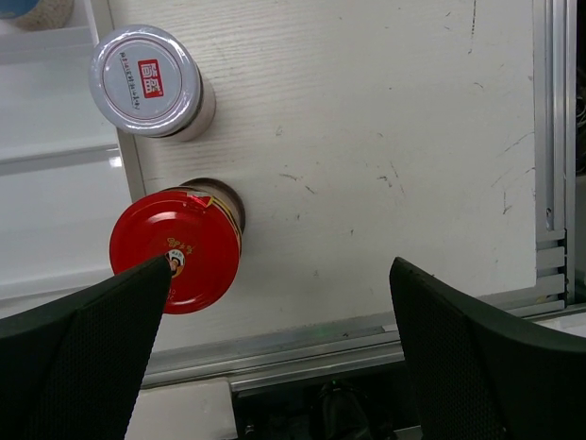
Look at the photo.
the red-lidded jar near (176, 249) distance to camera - 186 mm
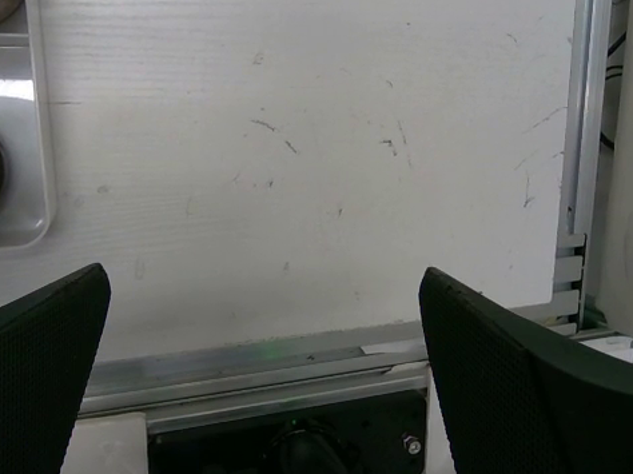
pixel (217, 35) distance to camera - 297 mm
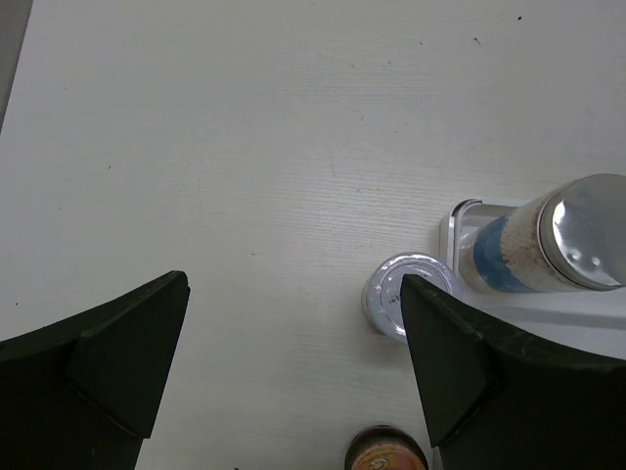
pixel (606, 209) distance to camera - 185 mm
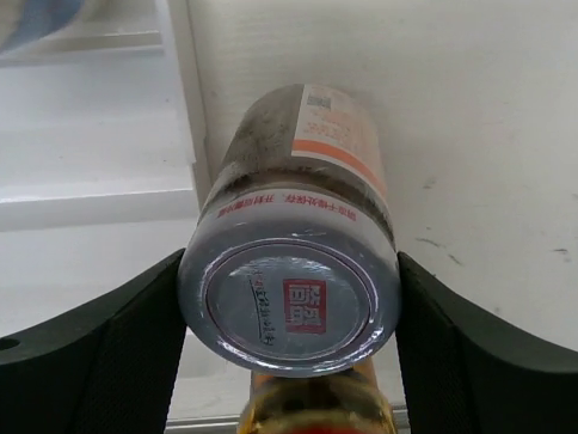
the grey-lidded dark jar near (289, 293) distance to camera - 123 mm
